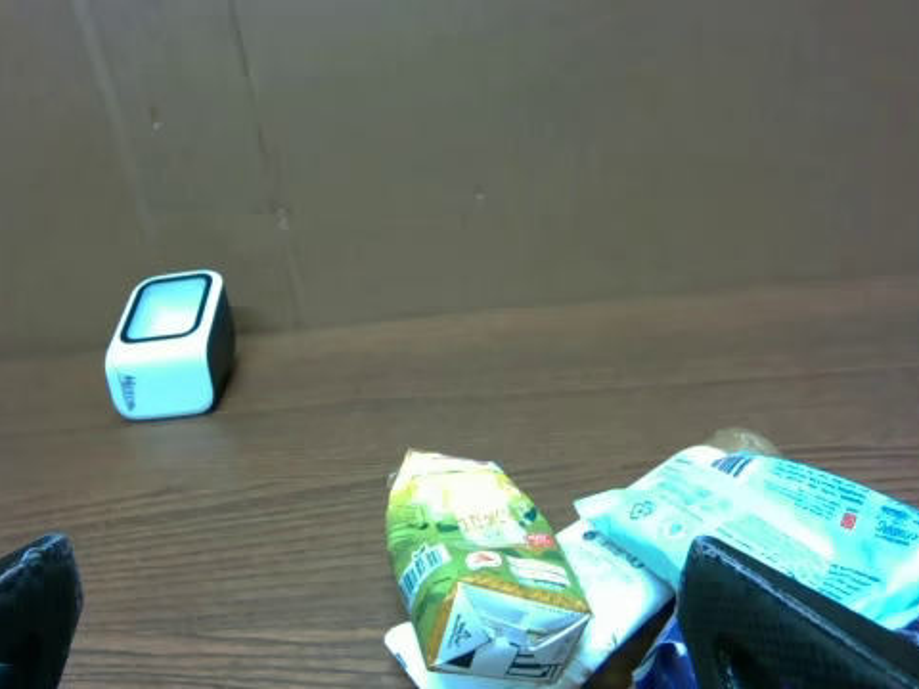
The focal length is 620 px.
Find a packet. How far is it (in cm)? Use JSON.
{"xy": [493, 600], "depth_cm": 22.8}
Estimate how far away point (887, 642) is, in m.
0.062
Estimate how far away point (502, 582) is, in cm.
23.4
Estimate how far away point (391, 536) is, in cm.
30.4
